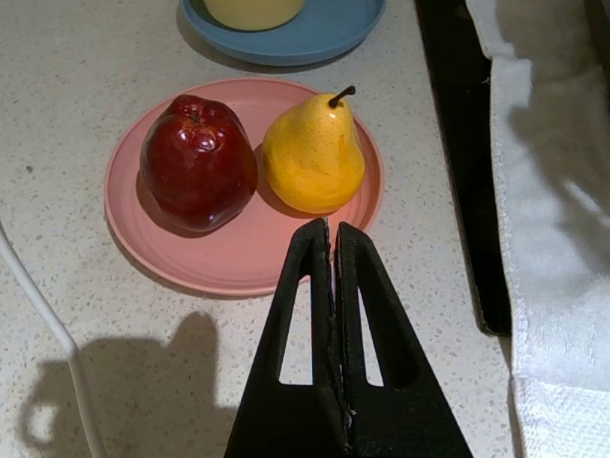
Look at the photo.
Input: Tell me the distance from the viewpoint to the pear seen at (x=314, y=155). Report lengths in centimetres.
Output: 29.6 centimetres
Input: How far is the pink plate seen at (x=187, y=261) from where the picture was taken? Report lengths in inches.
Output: 12.7 inches
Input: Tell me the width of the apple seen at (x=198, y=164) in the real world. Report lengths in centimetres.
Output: 7.3 centimetres
